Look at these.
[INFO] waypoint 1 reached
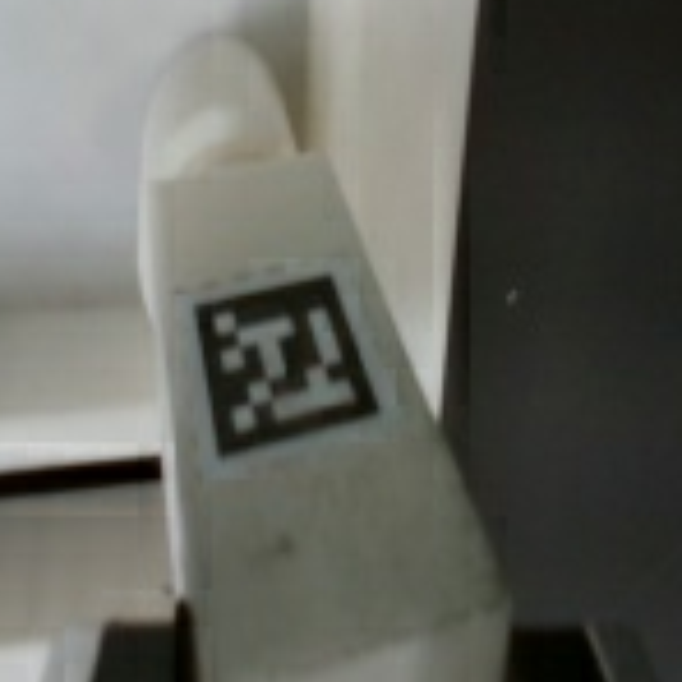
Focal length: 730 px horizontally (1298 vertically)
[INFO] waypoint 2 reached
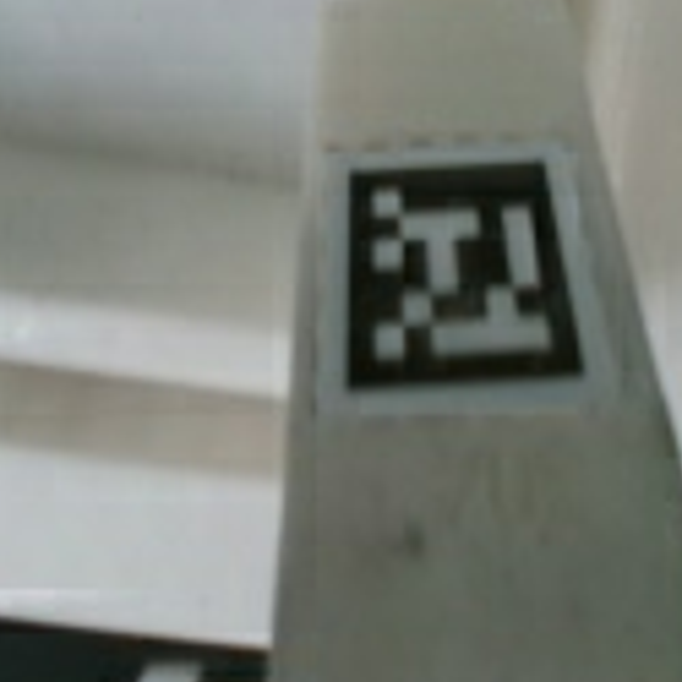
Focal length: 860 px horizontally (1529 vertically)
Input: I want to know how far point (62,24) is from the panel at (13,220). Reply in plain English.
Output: The distance is about 1.9 cm.
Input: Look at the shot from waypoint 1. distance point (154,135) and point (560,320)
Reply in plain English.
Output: Roughly 10.6 cm.
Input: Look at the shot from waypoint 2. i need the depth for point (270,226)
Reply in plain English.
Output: Approximately 14.2 cm.
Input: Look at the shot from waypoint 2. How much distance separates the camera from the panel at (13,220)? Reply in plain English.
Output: I'd say 14.1 cm.
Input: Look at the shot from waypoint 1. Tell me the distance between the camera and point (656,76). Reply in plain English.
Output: I'd estimate 17.7 cm.
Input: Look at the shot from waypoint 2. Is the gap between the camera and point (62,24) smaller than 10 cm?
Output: no
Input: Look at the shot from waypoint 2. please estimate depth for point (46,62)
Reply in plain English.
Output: Its depth is about 14.2 cm.
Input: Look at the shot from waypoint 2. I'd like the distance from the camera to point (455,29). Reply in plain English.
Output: Around 9.7 cm.
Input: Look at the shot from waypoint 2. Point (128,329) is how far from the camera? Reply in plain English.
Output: About 13.6 cm.
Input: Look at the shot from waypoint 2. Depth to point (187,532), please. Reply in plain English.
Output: About 13.8 cm.
